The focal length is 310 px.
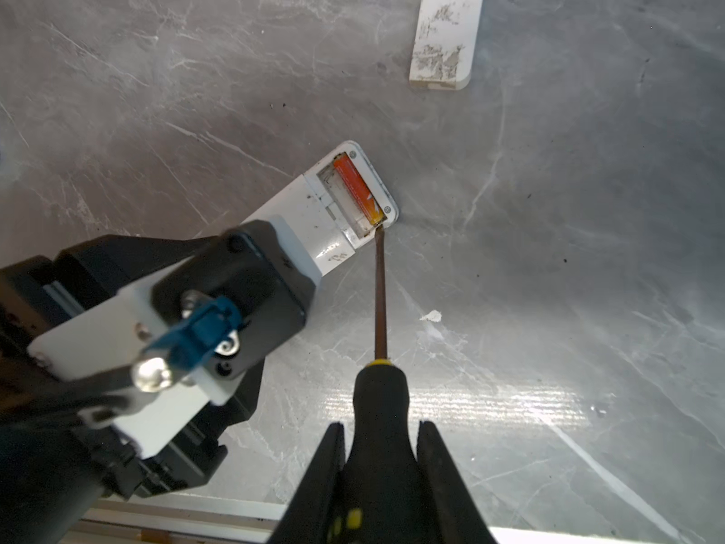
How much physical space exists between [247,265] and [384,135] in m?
0.151

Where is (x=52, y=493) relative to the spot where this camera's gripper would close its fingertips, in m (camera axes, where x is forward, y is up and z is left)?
(0.010, -0.018, 0.103)

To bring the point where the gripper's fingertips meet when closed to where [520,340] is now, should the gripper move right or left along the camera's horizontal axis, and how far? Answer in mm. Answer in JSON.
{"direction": "right", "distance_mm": 89}

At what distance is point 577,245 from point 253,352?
175mm

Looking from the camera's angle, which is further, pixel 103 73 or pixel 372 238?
pixel 103 73

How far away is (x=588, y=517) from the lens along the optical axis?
0.553ft

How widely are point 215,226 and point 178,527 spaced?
0.234 m

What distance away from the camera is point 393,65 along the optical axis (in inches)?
7.70

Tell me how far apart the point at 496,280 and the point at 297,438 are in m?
0.172

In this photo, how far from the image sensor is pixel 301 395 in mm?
223

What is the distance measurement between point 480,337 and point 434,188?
0.091 m

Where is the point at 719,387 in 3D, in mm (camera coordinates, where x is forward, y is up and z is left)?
(148, -56, -185)

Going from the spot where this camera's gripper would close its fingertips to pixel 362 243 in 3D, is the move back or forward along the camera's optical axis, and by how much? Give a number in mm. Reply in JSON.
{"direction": "forward", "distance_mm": 97}

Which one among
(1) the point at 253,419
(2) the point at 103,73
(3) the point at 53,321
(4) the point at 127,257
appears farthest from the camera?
(2) the point at 103,73

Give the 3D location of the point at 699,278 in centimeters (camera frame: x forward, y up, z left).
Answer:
(14.9, -0.3, -17.7)

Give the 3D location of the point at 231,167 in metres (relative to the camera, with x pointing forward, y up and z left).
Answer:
(0.236, 0.074, 0.098)

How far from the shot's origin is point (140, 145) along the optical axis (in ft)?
0.863

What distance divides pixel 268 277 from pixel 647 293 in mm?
195

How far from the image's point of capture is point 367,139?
0.202m

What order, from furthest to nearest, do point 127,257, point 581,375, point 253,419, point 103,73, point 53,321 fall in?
point 103,73, point 253,419, point 581,375, point 127,257, point 53,321

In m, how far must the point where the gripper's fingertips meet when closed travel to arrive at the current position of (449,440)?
0.119

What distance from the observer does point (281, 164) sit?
0.223 meters

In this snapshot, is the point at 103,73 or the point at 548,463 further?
the point at 103,73

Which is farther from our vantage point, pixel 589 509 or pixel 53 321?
pixel 589 509

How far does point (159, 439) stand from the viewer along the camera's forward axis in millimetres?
116

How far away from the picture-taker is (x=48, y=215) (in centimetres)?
30.0

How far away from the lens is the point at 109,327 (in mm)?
105
